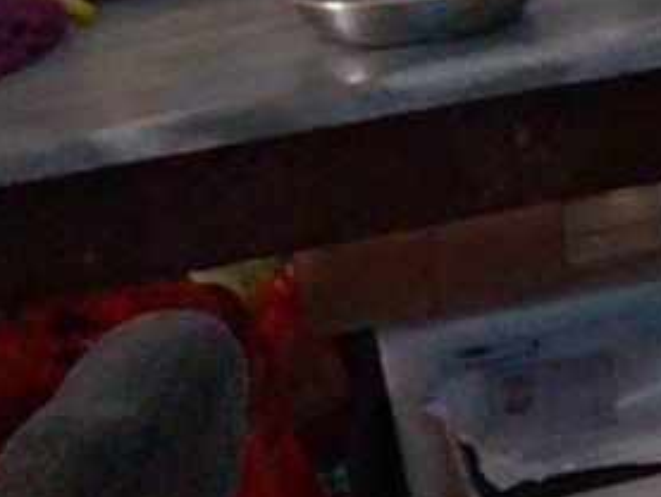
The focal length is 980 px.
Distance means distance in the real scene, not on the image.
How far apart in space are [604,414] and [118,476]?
2.968 feet

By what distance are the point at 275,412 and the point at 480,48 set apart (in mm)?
408

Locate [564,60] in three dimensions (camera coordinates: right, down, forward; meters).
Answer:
(0.117, -0.094, 0.475)

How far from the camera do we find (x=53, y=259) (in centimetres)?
53.2

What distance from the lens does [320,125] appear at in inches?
19.30

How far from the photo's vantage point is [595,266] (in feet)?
3.587

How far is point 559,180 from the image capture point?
53.9 centimetres

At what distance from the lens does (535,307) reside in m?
1.056

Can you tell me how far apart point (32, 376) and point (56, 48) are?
0.272 meters

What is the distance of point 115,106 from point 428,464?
73.3 cm

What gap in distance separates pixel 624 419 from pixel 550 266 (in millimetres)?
231

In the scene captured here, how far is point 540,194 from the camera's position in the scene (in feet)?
1.783

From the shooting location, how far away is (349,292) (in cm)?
108.6

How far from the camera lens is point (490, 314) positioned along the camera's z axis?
1.062 meters

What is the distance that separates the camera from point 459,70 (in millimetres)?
481

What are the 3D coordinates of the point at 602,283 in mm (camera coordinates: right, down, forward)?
(311, 39, 1062)

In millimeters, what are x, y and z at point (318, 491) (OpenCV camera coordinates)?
(-11, 261, 1029)

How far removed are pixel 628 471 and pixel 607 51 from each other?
552mm
